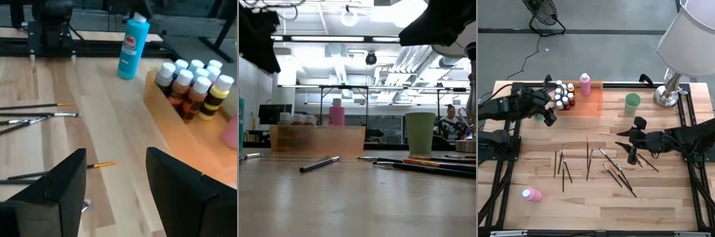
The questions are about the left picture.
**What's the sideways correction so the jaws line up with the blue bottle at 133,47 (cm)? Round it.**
right: 7cm

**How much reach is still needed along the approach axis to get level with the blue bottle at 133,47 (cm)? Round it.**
approx. 42cm

